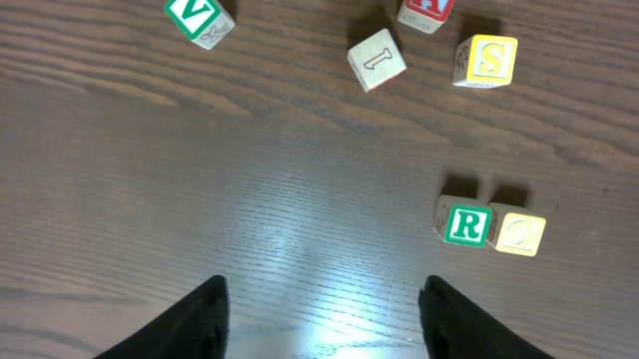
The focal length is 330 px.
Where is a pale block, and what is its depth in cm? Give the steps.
Pixel: (517, 225)
Edge pixels: (510, 252), (518, 207)
Span in pixels = sqrt((518 - 510)^2 + (252 - 207)^2) = 46 px
Actual span ≈ 3.4 cm
Depth = focal length * actual span / span in pixels = 330 * 3.4 / 46 = 24.4 cm
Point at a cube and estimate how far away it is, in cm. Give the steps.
Pixel: (375, 59)
Edge pixels: (355, 71), (397, 48)
Span in pixels = sqrt((397 - 355)^2 + (71 - 48)^2) = 48 px
Actual span ≈ 3.1 cm
Depth = focal length * actual span / span in pixels = 330 * 3.1 / 48 = 21.3 cm
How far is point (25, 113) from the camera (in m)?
0.27
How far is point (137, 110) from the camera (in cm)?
26.4
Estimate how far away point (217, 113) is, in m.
0.26
